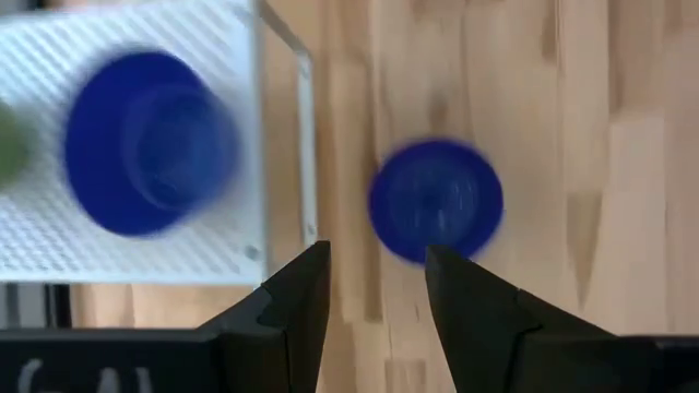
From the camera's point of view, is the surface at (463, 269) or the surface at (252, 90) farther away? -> surface at (252, 90)
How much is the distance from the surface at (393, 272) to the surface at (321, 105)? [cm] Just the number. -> 20.4
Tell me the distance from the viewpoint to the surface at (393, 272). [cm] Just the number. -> 38.9
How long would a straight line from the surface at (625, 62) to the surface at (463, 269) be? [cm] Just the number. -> 38.3
